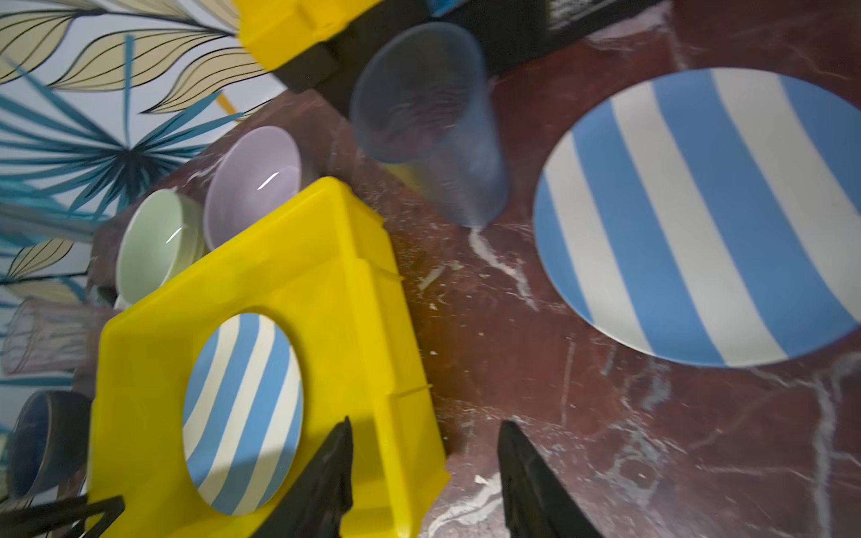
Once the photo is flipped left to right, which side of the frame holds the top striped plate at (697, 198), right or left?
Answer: left
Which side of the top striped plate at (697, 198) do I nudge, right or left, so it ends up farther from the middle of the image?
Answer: left
